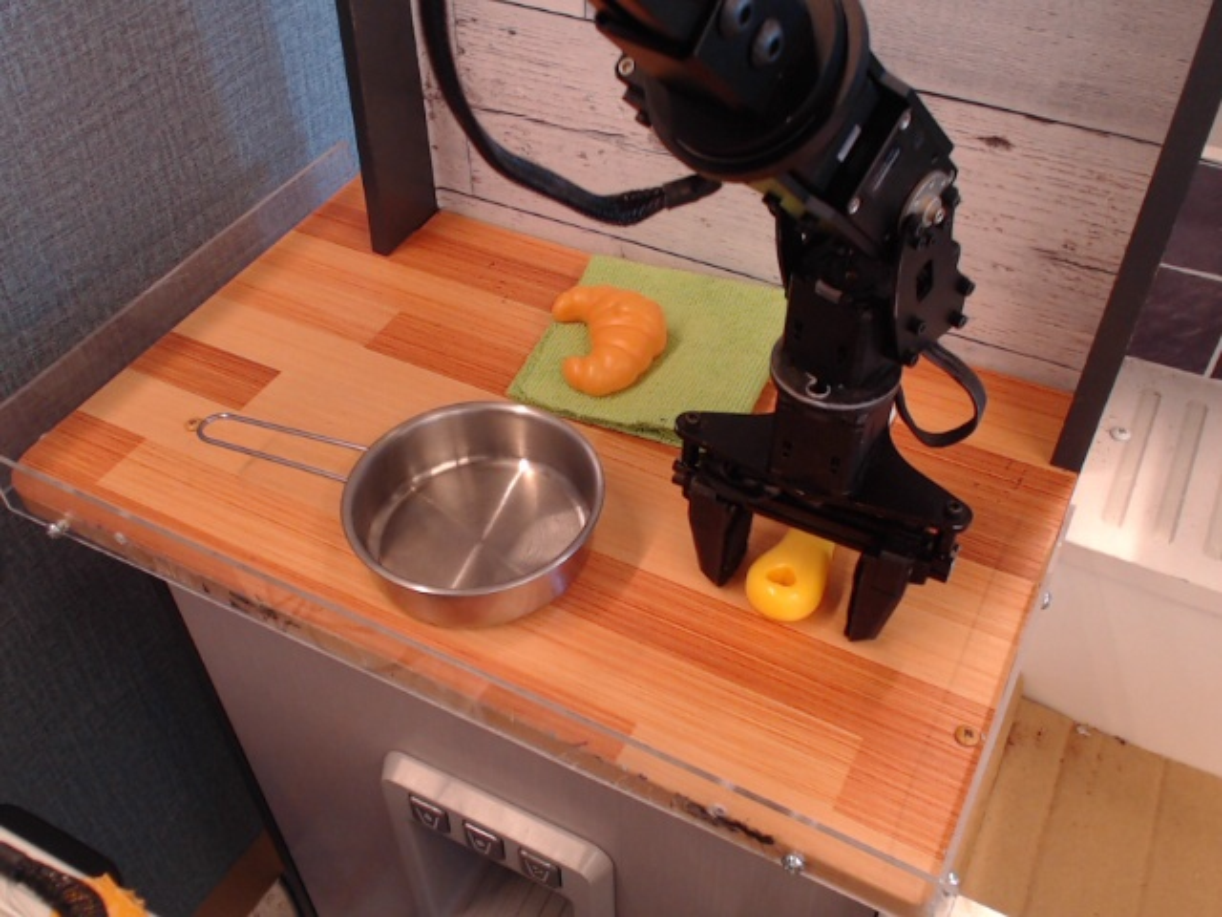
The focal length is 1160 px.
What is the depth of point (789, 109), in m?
0.235
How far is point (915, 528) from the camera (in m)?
0.383
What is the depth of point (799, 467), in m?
0.377
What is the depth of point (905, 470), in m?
0.387
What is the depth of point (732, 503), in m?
0.405
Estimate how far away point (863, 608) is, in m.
0.402
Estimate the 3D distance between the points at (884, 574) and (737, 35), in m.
0.216
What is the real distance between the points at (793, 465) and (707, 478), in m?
0.037
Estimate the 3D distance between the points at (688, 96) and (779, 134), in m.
0.021
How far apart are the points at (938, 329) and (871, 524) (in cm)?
8.0
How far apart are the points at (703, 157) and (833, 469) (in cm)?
14.7
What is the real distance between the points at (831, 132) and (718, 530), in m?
0.196
